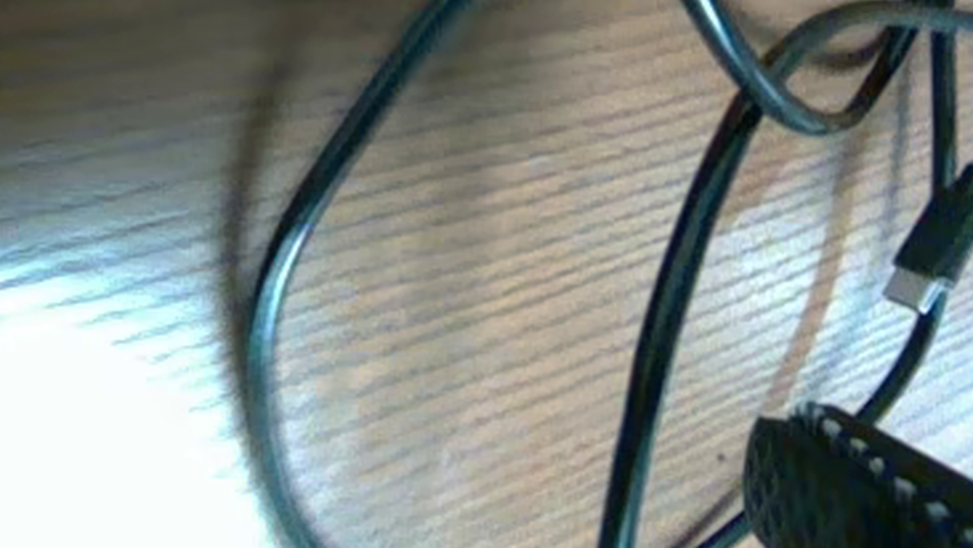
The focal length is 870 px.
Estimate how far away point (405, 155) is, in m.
0.13
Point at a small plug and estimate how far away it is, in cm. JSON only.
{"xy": [934, 254], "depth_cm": 16.4}
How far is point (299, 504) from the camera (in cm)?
13.3
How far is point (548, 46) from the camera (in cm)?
13.4
